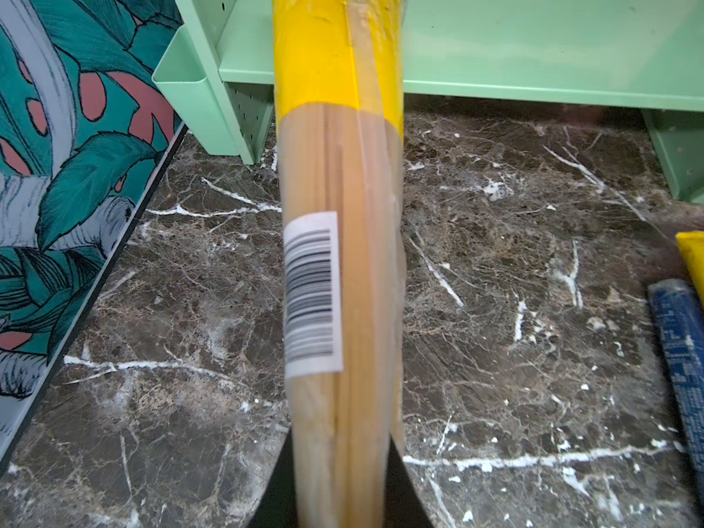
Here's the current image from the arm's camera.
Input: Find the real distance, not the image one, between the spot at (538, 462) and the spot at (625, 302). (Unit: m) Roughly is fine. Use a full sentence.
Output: The distance of the spot at (538, 462) from the spot at (625, 302) is about 0.17 metres.
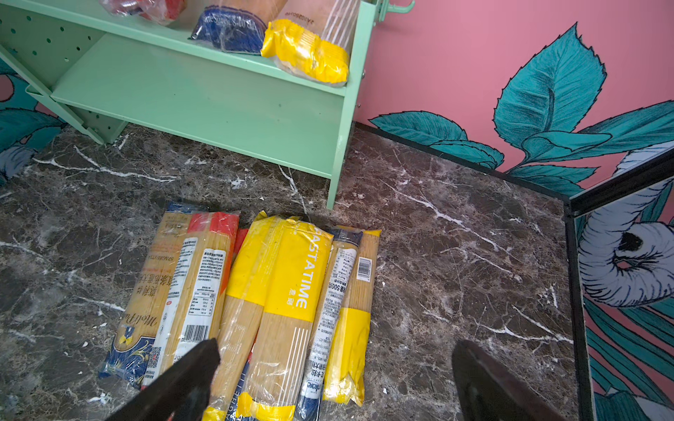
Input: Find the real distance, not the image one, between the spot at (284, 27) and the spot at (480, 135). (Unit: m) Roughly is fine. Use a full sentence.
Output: The distance of the spot at (284, 27) from the spot at (480, 135) is about 0.51 metres.
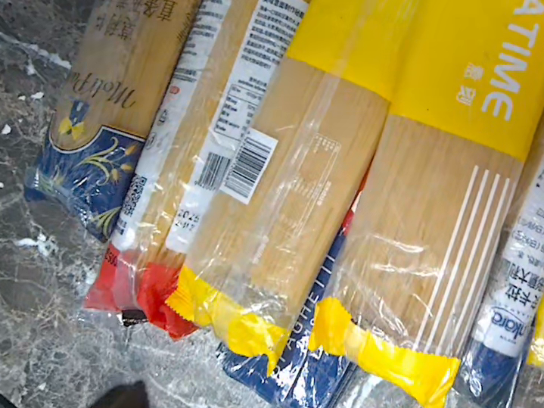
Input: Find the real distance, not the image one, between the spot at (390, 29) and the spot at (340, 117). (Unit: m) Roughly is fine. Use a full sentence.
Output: The distance of the spot at (390, 29) from the spot at (340, 117) is about 0.06 metres.
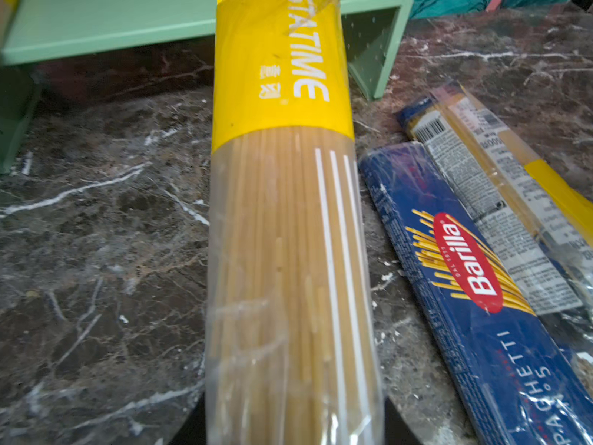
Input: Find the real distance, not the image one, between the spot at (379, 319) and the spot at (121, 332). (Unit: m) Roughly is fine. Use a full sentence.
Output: The distance of the spot at (379, 319) from the spot at (121, 332) is about 0.22 metres.
